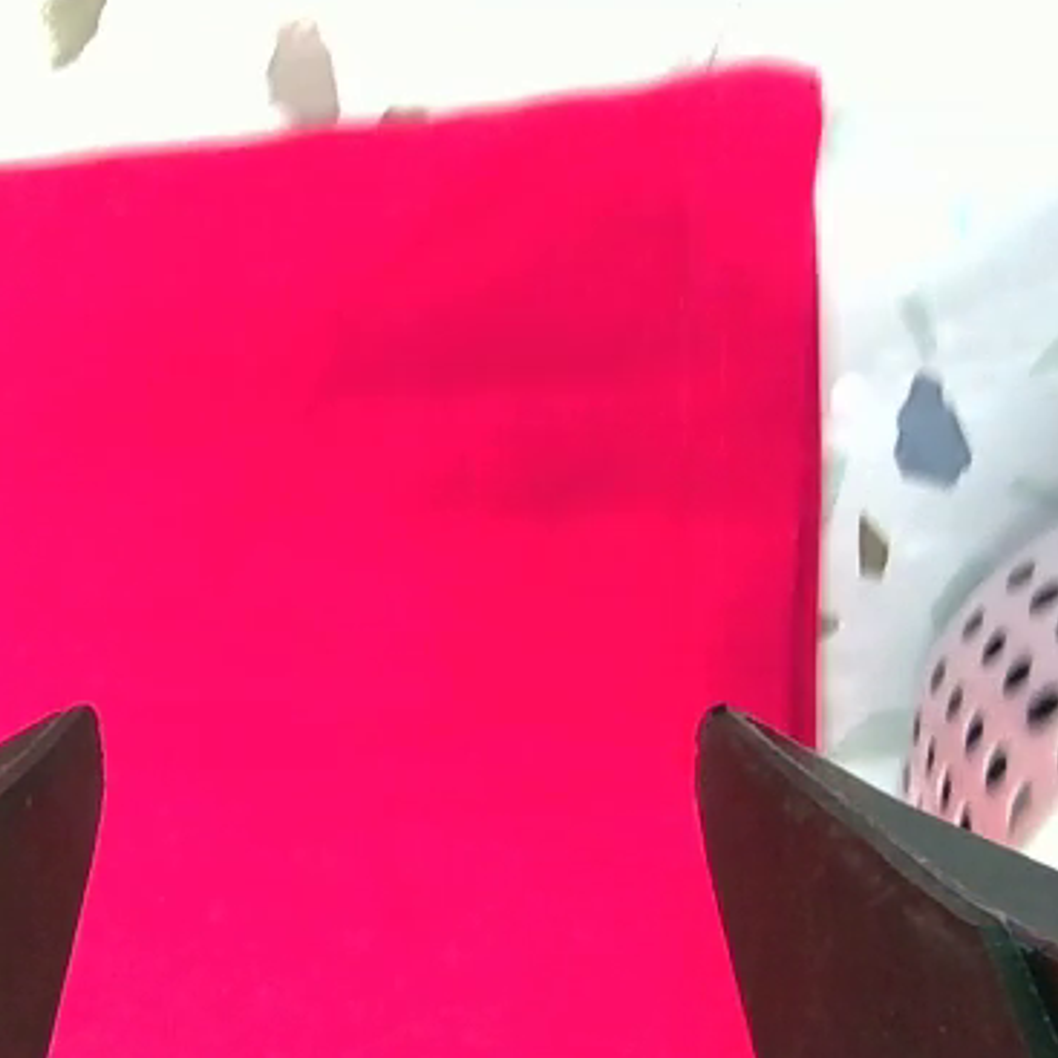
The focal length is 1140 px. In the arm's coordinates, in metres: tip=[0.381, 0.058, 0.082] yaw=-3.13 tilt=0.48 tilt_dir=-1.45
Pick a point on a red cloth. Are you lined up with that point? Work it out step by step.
Red cloth: pixel (373, 462)
Going straight down, the gripper lands at: (420, 547)
Gap right in the image ≈ -0.009 m
Gap up in the image ≈ 0.017 m
Image right, in the arm's axes = (cos(yaw), sin(yaw)) = (cos(-3.13), sin(-3.13)) = (-1.000, -0.012)
Image up, in the arm's axes = (-sin(yaw), cos(yaw)) = (0.012, -1.000)
Move = gap right × image right + gap up × image up = -0.009 × (-1.000, -0.012) + 0.017 × (0.012, -1.000) = (0.009, -0.017) m
New position = tip + move = (0.381, 0.058) + (0.009, -0.017) = (0.390, 0.041) m
Length of the move = √(0.009² + (-0.017)²) = 0.019 m
Lined up (within 0.02 m)? 0.019 < 0.02, so yes
